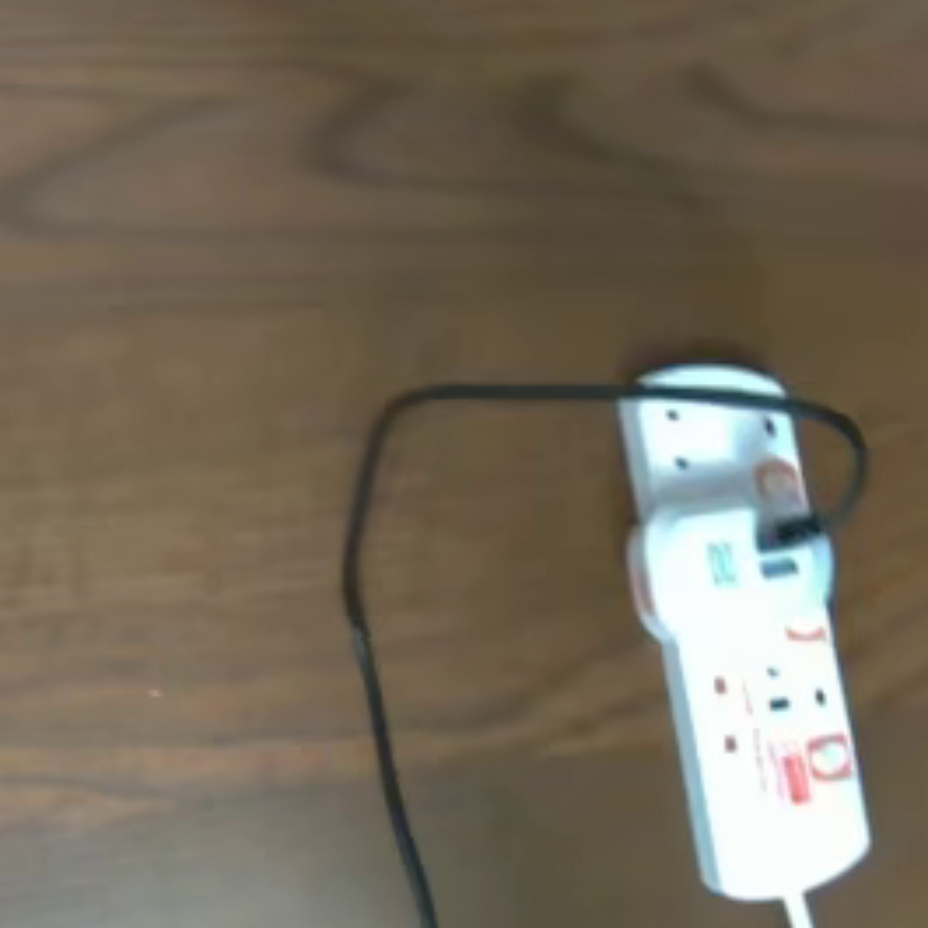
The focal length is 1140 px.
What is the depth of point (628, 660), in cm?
46.5
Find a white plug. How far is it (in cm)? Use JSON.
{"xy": [730, 590], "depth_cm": 40.9}
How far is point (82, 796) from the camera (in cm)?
43.5
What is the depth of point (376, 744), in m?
0.448
